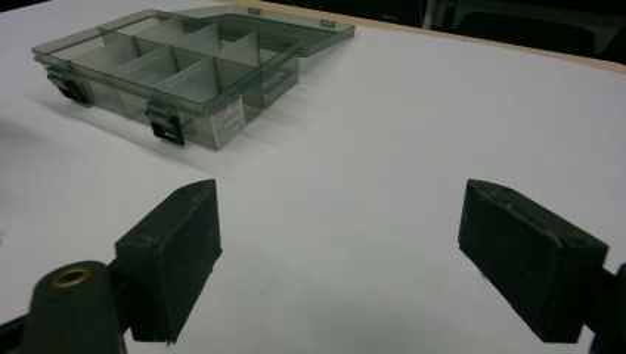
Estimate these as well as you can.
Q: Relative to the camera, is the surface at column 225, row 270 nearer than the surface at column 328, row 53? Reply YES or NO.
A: YES.
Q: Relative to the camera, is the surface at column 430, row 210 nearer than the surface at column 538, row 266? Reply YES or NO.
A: NO.
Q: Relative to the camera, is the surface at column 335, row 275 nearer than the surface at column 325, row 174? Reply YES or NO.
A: YES.
